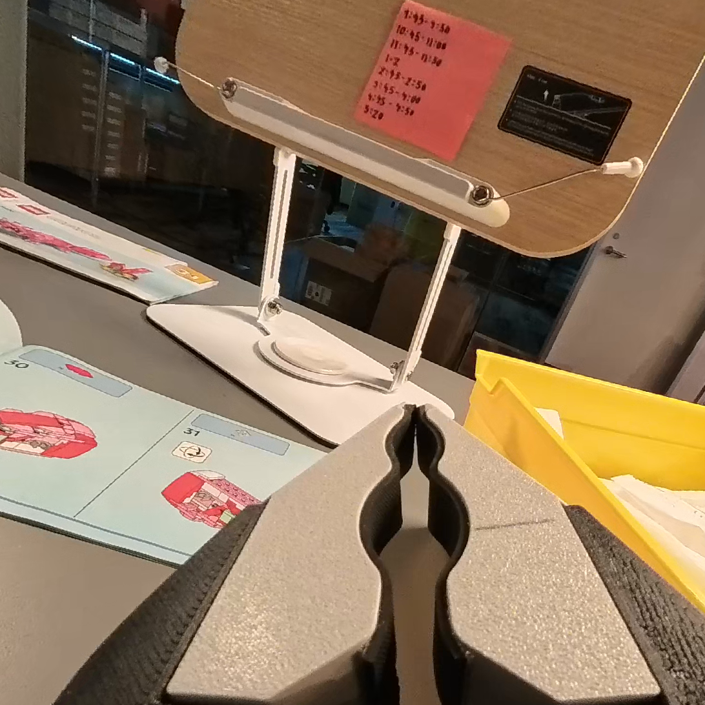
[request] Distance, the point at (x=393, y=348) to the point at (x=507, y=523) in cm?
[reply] 49.1cm
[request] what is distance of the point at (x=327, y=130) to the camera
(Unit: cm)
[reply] 37.2cm
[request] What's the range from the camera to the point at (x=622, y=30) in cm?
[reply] 33.1cm
